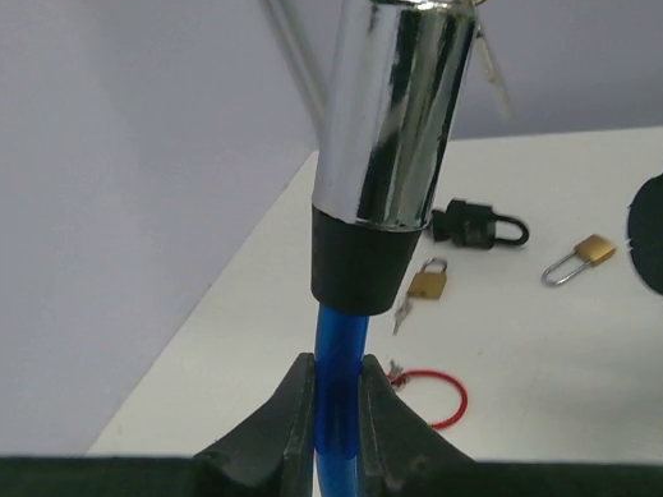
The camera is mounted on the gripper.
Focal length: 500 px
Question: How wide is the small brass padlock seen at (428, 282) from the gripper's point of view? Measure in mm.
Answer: 34 millimeters.

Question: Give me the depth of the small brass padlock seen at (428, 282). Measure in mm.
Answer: 547 millimeters.

